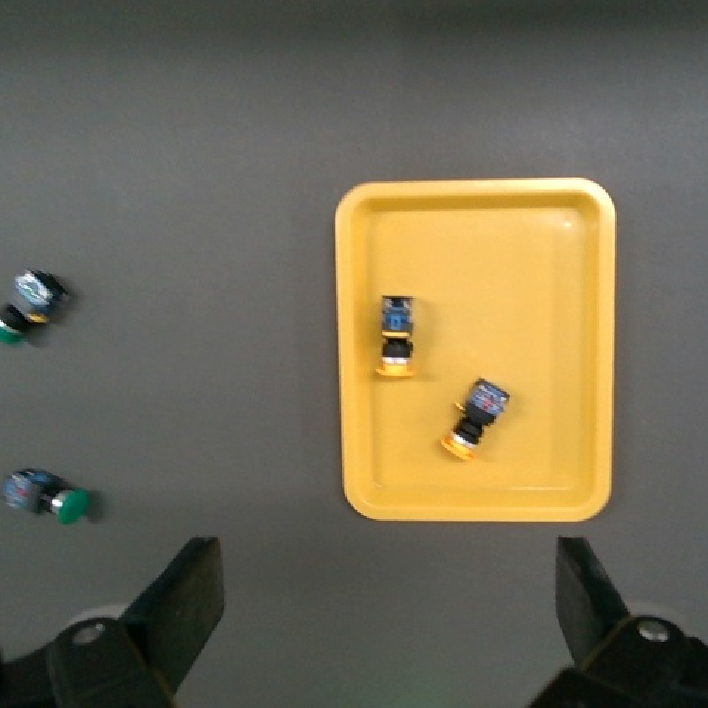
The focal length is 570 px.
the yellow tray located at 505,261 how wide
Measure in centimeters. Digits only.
26.5
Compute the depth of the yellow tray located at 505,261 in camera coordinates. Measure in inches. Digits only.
22.5
